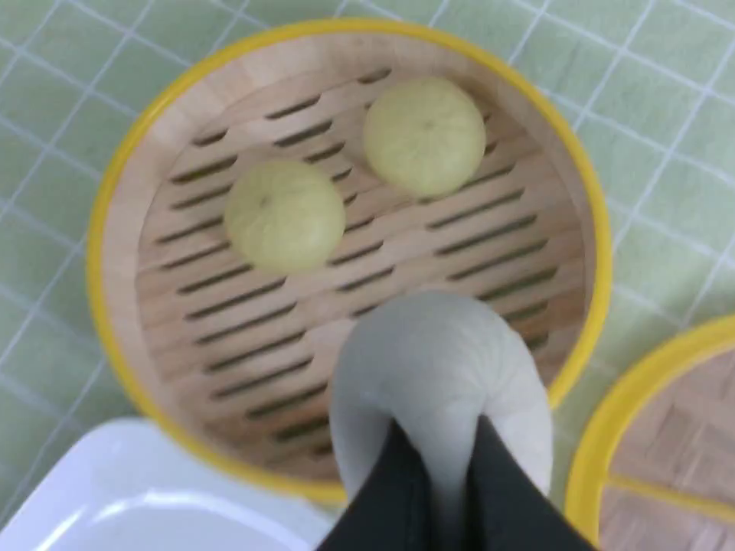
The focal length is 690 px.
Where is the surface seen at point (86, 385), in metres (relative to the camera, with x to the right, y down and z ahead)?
(-0.138, 0.054, 0.352)

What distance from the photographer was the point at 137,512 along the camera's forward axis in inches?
12.96

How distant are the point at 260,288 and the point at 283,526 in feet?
0.351

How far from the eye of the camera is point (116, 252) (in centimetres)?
29.6

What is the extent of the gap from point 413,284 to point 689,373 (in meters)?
0.126

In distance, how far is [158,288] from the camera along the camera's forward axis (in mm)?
310

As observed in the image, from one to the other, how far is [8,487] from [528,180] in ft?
0.948

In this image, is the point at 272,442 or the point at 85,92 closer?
the point at 272,442

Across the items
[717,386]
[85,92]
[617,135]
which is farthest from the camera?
[85,92]

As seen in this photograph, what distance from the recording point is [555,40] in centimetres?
34.9

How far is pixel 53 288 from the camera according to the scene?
1.190 feet

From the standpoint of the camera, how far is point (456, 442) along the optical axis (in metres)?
0.096

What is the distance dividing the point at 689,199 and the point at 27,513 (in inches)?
13.39

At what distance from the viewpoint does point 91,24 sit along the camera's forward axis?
0.384m

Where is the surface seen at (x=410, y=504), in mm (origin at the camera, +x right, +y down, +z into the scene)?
(5, 28, 85)

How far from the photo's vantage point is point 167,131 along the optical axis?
30.5 centimetres

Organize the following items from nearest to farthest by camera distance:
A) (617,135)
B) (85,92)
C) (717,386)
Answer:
(717,386)
(617,135)
(85,92)

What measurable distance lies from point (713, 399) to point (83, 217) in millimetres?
314

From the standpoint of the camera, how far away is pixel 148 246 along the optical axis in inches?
12.10

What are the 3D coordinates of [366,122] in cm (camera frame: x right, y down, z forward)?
(0.0, -6.7, 30.7)

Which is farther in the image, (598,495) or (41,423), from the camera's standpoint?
(41,423)

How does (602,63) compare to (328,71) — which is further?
(602,63)

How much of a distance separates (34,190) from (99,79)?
6.7cm
